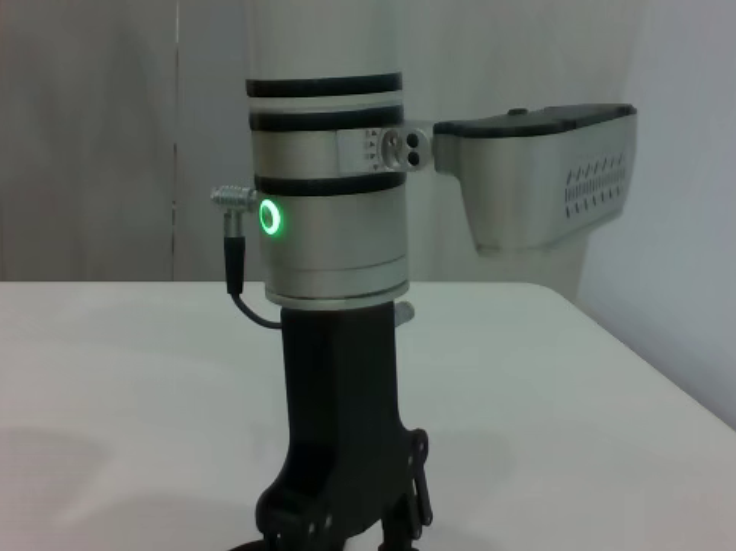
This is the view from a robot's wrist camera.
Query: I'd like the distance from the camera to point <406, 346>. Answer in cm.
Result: 72.0 cm
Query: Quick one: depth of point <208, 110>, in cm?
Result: 177.5 cm
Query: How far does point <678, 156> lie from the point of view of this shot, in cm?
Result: 78.3 cm
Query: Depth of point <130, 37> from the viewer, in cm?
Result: 169.5 cm
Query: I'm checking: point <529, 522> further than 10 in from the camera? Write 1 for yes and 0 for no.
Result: 1
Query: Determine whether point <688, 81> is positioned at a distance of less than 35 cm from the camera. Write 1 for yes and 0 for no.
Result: 0
